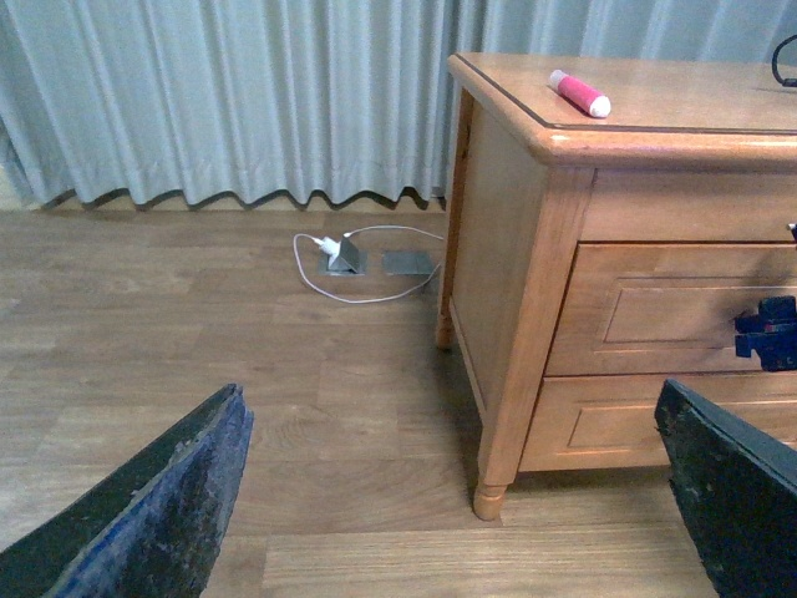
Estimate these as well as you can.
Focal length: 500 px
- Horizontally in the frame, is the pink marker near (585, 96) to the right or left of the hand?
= right
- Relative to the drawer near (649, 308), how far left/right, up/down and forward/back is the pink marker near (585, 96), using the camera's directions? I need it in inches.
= left by 3.4, then up by 6.6, then back by 2.8
